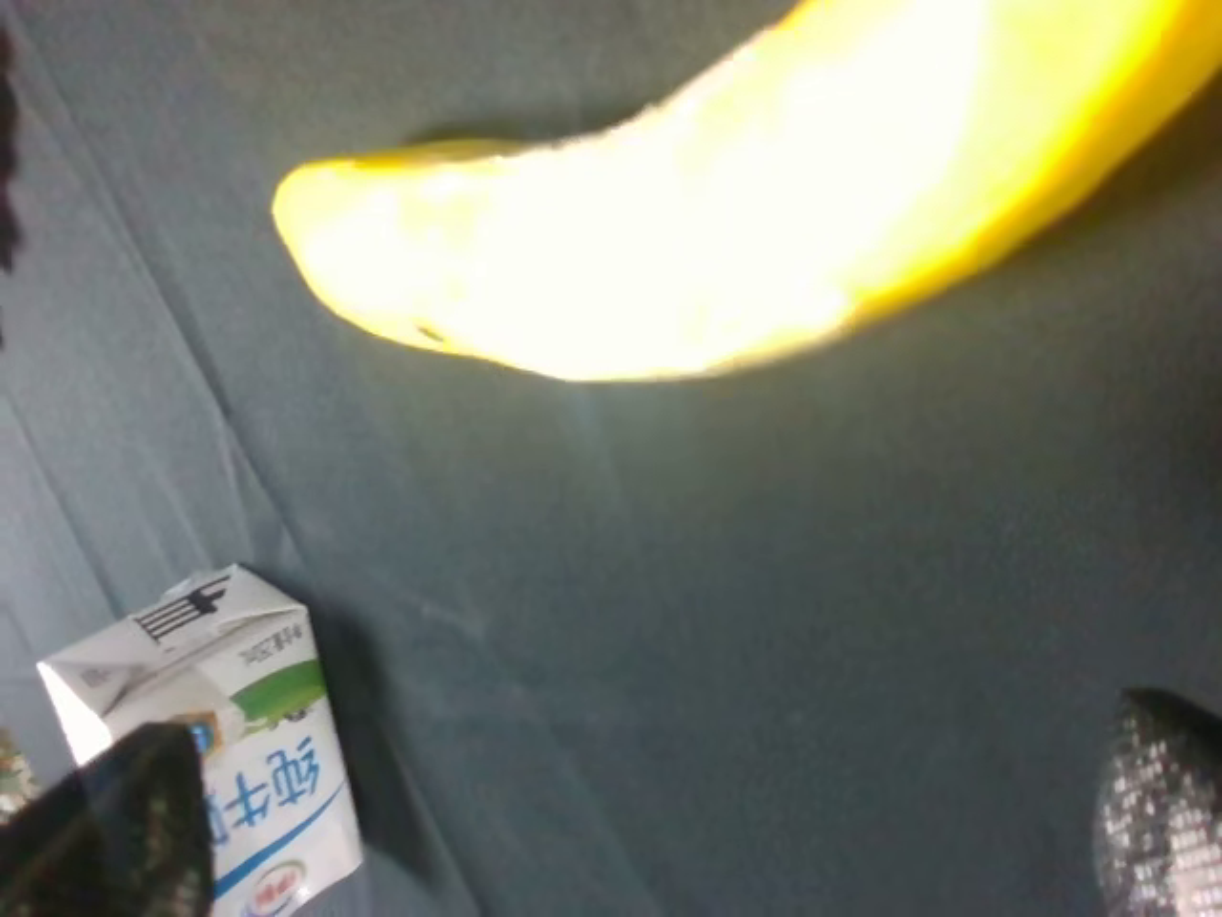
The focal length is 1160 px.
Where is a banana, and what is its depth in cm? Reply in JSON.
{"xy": [881, 144], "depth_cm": 11.5}
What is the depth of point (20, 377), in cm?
44.4
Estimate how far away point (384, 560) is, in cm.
29.9
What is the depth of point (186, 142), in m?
0.284
